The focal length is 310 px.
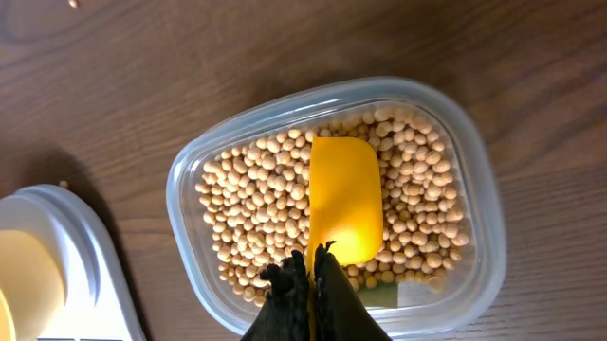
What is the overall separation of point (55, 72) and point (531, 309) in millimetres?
425

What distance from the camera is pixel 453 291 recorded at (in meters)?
0.136

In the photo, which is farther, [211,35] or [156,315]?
[156,315]

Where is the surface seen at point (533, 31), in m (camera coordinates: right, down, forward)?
(0.124, -0.073, 0.162)

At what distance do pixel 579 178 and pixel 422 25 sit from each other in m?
0.121

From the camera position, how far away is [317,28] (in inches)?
7.87

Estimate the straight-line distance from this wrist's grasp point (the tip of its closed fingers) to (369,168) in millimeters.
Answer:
65

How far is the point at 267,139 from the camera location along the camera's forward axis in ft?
0.525

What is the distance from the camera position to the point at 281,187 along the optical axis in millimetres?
163

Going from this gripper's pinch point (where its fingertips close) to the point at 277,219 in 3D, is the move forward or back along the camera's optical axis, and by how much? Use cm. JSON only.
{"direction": "forward", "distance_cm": 7.3}

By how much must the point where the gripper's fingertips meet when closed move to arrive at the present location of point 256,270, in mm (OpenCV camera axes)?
(-25, 24, 84)

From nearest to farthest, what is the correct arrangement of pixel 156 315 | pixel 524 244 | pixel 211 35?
pixel 524 244 < pixel 211 35 < pixel 156 315

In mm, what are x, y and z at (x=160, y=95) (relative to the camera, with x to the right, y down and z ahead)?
(-115, -60, 251)

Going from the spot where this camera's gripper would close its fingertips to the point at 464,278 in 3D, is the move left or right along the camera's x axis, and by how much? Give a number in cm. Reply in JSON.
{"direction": "right", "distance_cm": 7.2}

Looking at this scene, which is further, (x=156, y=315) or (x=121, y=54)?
(x=156, y=315)

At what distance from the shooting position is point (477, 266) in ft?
0.415

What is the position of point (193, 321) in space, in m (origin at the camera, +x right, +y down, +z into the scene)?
(-0.099, 0.142, 0.284)

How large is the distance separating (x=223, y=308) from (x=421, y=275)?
110 mm

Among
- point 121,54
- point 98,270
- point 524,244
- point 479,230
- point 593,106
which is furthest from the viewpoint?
point 98,270

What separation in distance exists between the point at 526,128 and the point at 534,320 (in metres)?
0.118

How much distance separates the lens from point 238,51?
0.727 feet

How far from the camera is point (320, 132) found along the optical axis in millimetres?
156

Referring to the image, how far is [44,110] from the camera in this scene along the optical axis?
30.3 centimetres

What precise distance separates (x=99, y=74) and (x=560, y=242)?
1.192ft

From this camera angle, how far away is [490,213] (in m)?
0.119

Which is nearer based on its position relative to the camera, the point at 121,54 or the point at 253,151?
the point at 253,151

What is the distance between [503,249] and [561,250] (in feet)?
0.305
